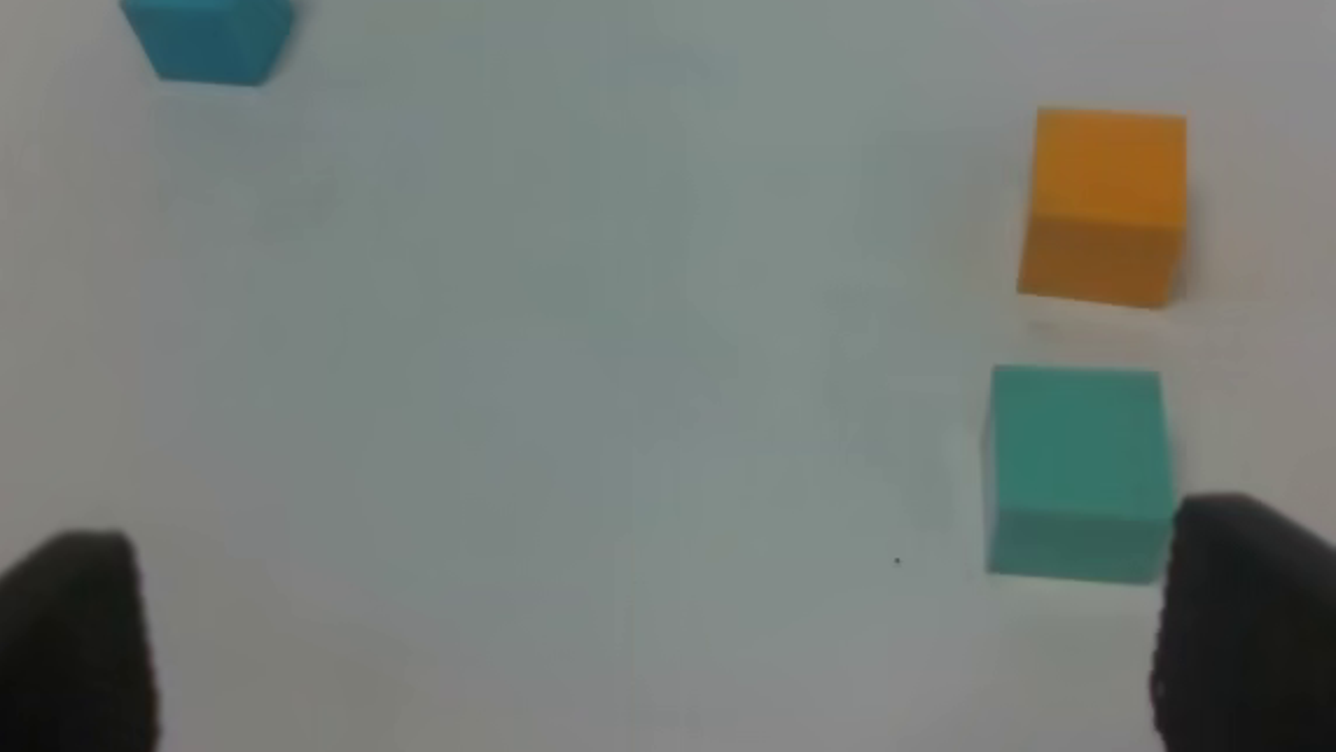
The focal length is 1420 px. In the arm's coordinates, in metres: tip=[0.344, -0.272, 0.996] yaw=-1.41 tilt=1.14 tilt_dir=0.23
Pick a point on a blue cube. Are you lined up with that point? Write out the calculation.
Blue cube: pixel (206, 3)
Spot straight below the gripper: below the image
Offset right in the image: about -0.151 m
Offset up in the image: about 0.322 m
Image right, in the arm's axes = (cos(yaw), sin(yaw)) = (cos(-1.41), sin(-1.41)) = (0.160, -0.987)
Image up, in the arm's axes = (-sin(yaw), cos(yaw)) = (0.987, 0.160)
Move = offset right * image right + offset up * image up = -0.151 * (0.160, -0.987) + 0.322 * (0.987, 0.160) = (0.294, 0.201) m
Target = tip + move = (0.344, -0.272) + (0.294, 0.201) = (0.638, -0.071) m
Length of the move = sqrt(0.294^2 + 0.201^2) = 0.356 m
Lined up (within 0.02 m)? 0.356 >= 0.02, so no
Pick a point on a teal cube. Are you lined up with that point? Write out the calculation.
Teal cube: pixel (1077, 472)
Spot straight below the gripper: below the image
Offset right in the image: about 0.091 m
Offset up in the image: about 0.126 m
Image right, in the arm's axes = (cos(yaw), sin(yaw)) = (cos(-1.41), sin(-1.41)) = (0.160, -0.987)
Image up, in the arm's axes = (-sin(yaw), cos(yaw)) = (0.987, 0.160)
Move = offset right * image right + offset up * image up = 0.091 * (0.160, -0.987) + 0.126 * (0.987, 0.160) = (0.139, -0.070) m
Target = tip + move = (0.344, -0.272) + (0.139, -0.070) = (0.483, -0.342) m
Length of the move = sqrt(0.139^2 + (-0.070)^2) = 0.156 m
Lined up (within 0.02 m)? 0.156 >= 0.02, so no
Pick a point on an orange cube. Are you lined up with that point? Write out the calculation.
Orange cube: pixel (1105, 202)
Spot straight below the gripper: below the image
Offset right in the image: about 0.117 m
Offset up in the image: about 0.205 m
Image right, in the arm's axes = (cos(yaw), sin(yaw)) = (cos(-1.41), sin(-1.41)) = (0.160, -0.987)
Image up, in the arm's axes = (-sin(yaw), cos(yaw)) = (0.987, 0.160)
Move = offset right * image right + offset up * image up = 0.117 * (0.160, -0.987) + 0.205 * (0.987, 0.160) = (0.221, -0.083) m
Target = tip + move = (0.344, -0.272) + (0.221, -0.083) = (0.565, -0.355) m
Length of the move = sqrt(0.221^2 + (-0.083)^2) = 0.236 m
Lined up (within 0.02 m)? 0.236 >= 0.02, so no
